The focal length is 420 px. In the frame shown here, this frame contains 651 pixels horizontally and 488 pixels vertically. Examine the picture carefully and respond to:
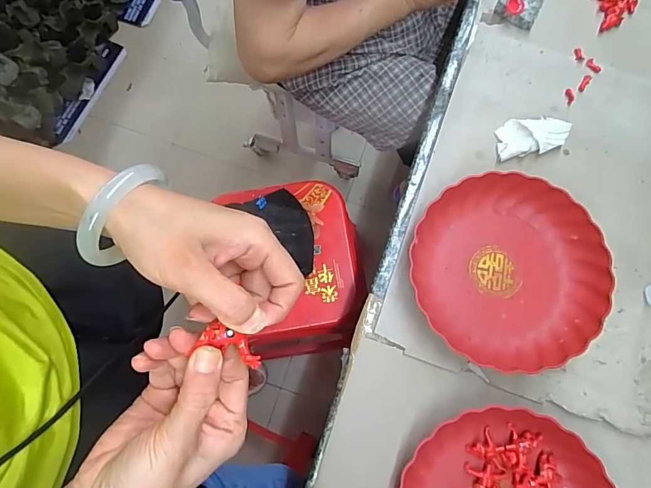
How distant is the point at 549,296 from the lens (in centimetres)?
55.6

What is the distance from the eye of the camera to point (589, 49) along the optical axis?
63.7cm

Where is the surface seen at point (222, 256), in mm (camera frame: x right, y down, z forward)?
(-59, 7, 238)

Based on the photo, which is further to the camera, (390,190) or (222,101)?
(222,101)

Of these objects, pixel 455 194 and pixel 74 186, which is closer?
pixel 74 186

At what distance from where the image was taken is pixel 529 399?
0.523 metres

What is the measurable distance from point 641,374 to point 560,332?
12.6 cm

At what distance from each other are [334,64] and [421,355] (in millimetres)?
499

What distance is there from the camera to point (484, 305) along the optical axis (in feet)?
1.812

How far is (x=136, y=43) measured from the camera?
1538 millimetres

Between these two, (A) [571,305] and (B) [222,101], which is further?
(B) [222,101]

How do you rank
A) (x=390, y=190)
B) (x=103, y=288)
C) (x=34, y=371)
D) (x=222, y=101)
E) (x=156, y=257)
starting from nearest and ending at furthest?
1. (x=156, y=257)
2. (x=34, y=371)
3. (x=103, y=288)
4. (x=390, y=190)
5. (x=222, y=101)

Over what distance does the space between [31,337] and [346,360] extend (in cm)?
33.9

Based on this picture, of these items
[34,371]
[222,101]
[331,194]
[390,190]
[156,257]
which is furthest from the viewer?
[222,101]

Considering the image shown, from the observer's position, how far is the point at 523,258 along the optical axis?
570 mm

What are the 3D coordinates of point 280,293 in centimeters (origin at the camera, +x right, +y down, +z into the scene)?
(-2.7, 3.0, 25.3)

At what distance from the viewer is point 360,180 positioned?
1.357 metres

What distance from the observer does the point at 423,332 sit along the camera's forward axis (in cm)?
53.8

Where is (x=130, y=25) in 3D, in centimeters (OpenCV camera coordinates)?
(-71.7, -80.2, 153.5)

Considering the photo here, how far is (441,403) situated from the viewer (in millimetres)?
542

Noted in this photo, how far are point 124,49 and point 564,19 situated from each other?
57.93 inches

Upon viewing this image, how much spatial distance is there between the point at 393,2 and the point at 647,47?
400 mm

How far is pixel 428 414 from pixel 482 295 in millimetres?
171
